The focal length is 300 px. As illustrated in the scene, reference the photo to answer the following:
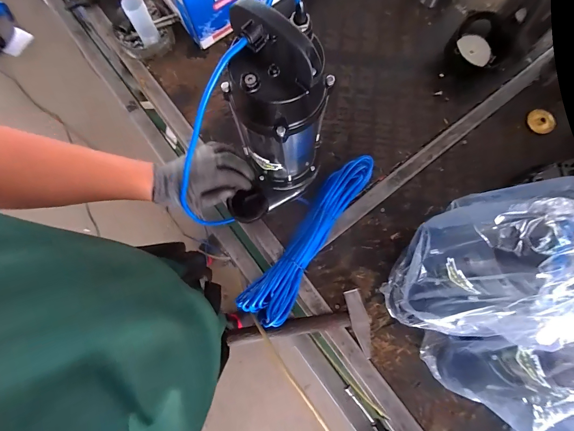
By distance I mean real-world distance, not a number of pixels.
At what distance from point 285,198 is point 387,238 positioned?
23.6cm

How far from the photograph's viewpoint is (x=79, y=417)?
201 mm

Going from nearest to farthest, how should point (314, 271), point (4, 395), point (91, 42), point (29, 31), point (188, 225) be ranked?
point (4, 395) → point (314, 271) → point (91, 42) → point (188, 225) → point (29, 31)

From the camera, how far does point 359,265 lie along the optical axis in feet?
2.076

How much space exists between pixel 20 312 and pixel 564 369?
19.67 inches

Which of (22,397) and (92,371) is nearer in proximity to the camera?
(22,397)

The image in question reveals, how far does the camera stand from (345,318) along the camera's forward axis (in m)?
0.590

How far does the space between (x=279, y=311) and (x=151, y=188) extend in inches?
12.16

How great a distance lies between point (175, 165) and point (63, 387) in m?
0.369

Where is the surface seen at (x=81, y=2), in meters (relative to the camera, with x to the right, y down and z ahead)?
(-0.525, -0.544, 0.778)

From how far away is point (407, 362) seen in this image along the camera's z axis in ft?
1.953

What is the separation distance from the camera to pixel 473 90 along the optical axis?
70.9cm

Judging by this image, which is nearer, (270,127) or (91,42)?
(270,127)

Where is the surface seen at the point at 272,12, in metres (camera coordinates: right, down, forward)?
(-0.014, -0.197, 0.297)

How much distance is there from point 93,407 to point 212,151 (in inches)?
14.36

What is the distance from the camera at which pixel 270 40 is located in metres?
0.352

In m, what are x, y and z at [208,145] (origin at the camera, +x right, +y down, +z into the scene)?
(-0.129, -0.114, 0.501)

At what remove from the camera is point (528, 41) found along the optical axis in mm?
683

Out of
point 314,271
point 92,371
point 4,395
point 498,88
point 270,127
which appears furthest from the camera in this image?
point 498,88

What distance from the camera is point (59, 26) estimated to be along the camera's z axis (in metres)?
1.725

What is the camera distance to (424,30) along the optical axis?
29.43 inches

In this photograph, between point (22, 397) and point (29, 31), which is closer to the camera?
point (22, 397)
